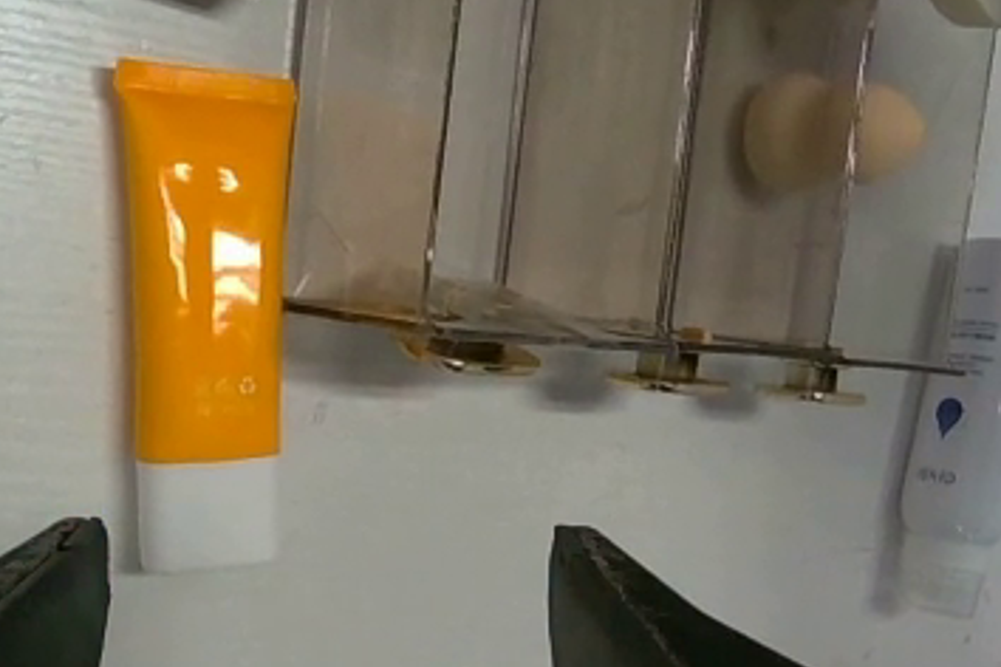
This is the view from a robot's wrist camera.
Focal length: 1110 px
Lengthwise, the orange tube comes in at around 11 cm.
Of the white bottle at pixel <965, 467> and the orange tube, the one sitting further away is the white bottle.
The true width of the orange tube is 3 cm.
